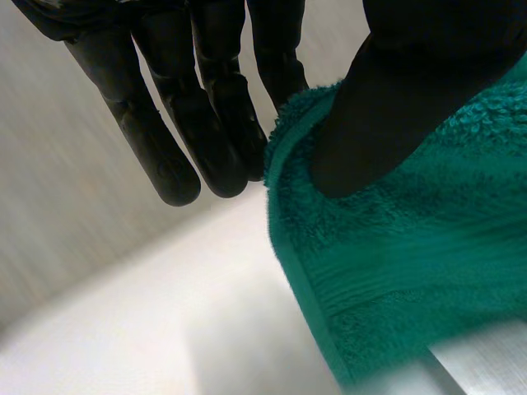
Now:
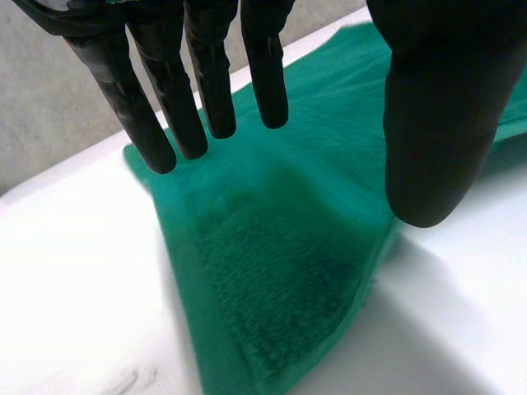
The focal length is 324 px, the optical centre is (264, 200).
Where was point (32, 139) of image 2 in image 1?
[36, 273]
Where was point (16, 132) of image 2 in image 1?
[19, 268]
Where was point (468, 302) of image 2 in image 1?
out of view
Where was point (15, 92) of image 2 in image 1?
[23, 228]
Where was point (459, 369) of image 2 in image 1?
out of view
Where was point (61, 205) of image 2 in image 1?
[63, 382]
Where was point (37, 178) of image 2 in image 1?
[37, 316]
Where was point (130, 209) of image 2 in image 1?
out of view
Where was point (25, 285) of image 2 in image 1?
out of view
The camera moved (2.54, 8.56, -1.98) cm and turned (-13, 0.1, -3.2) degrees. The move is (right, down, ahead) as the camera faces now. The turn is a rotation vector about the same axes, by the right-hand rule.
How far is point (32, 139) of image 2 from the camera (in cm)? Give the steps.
Same point in image 1: (36, 273)
Lens distortion: small
With the camera's turn undone = (36, 273) rotated by (13, -0.1, 3.2) degrees = (38, 186)
Shift in y = 186 - 139 = 47 px
Pixels from centre = 186 - 200 = -14 px
Depth = (focal length * move down - pixels from centre * move ahead) / shift = (324 * 8.56 - (-14) * (-1.98)) / 47 = (2773.44 - 27.72) / 47 = 2745.72 / 47 = 58.4 cm
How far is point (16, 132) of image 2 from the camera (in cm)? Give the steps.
Same point in image 1: (19, 268)
Lens distortion: small
With the camera's turn undone = (19, 268) rotated by (13, -0.1, 3.2) degrees = (21, 180)
Shift in y = 180 - 132 = 48 px
Pixels from centre = 180 - 200 = -20 px
Depth = (focal length * move down - pixels from centre * move ahead) / shift = (324 * 8.56 - (-20) * (-1.98)) / 48 = (2773.44 - 39.6) / 48 = 2733.84 / 48 = 57.0 cm
